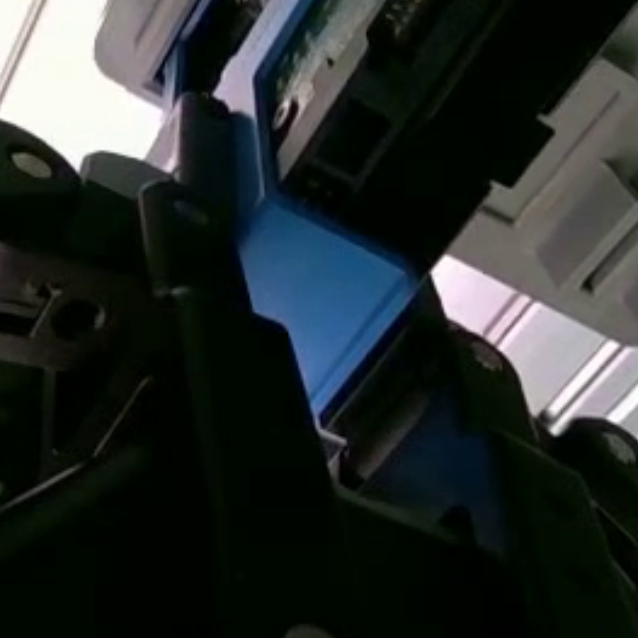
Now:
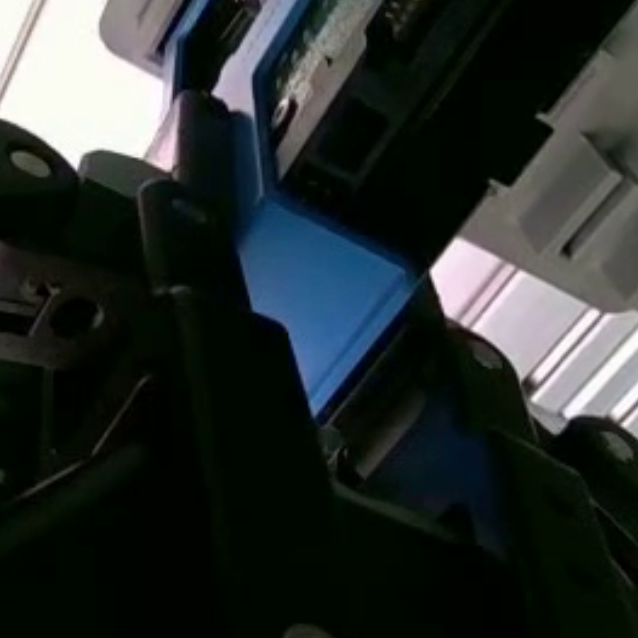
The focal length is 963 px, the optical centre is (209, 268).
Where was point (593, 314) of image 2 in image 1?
[612, 346]
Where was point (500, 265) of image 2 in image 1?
[516, 296]
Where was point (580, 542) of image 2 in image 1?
on the gripper
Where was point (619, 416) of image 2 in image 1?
out of view
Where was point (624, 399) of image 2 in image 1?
out of view
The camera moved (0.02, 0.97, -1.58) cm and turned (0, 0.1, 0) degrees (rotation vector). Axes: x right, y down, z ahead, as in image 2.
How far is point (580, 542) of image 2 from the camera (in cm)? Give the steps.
Same point in image 1: it moves with the camera, so can't triangulate
Estimated depth: about 9.0 cm
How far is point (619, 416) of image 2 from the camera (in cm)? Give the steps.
Same point in image 1: out of view, so can't triangulate
Estimated depth: about 36.8 cm
